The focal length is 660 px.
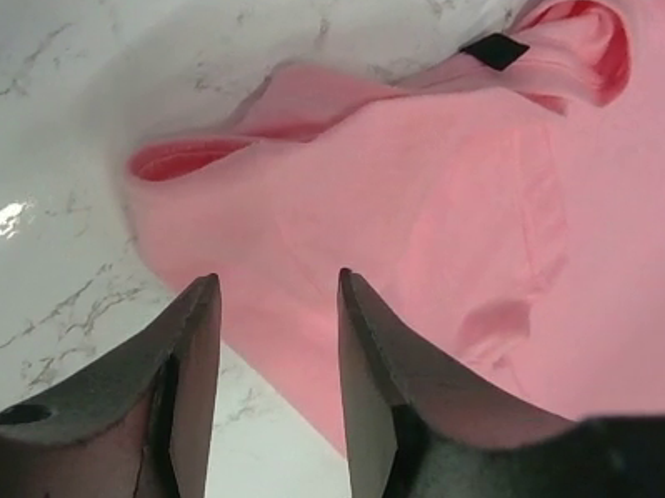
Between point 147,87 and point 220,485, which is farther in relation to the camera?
point 220,485

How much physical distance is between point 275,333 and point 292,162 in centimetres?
7.8

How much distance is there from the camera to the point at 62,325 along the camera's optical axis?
0.20 metres

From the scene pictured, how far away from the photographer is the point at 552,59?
26.8 cm

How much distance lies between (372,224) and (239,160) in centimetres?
6.6

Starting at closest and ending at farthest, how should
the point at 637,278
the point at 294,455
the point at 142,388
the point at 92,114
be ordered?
the point at 142,388 < the point at 92,114 < the point at 294,455 < the point at 637,278

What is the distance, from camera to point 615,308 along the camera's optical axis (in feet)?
1.40

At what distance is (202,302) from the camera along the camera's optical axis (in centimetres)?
12.3

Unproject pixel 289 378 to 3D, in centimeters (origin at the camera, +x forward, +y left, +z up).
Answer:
(26.0, 1.7, -5.1)

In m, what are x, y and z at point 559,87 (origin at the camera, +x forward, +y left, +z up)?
(0.272, -0.093, 0.067)

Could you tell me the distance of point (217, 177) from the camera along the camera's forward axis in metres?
0.18

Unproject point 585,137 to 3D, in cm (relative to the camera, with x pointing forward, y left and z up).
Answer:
(33.6, -12.7, 5.7)

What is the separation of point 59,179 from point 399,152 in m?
0.11

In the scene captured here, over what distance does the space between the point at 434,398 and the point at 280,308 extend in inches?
6.23

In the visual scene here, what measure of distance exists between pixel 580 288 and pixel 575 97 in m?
0.14

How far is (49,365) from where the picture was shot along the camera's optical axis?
198mm

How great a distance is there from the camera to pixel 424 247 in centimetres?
27.8

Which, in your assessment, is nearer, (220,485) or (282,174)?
(282,174)

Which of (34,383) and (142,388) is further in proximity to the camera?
(34,383)

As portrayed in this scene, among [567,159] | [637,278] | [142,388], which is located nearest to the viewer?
[142,388]

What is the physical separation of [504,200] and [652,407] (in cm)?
30.3

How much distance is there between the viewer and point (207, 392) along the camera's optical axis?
0.402 feet

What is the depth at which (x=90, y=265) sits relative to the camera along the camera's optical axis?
0.20 metres
